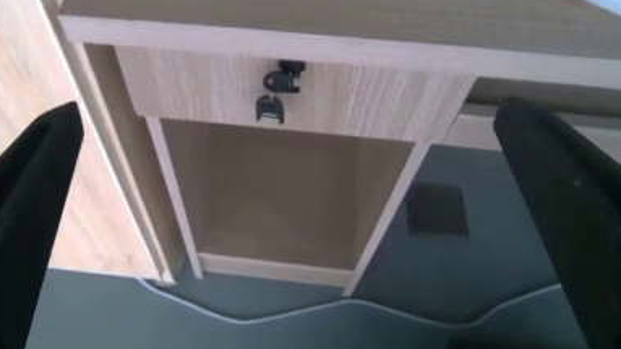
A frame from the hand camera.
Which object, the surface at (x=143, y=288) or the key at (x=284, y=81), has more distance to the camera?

the surface at (x=143, y=288)

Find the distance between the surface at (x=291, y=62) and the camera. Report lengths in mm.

425 mm

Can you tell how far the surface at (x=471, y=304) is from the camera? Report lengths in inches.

40.8 in

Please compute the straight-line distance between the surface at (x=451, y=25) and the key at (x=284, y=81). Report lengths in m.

0.129 m

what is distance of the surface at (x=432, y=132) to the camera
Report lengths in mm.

512 mm

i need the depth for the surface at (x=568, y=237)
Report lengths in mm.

112 mm

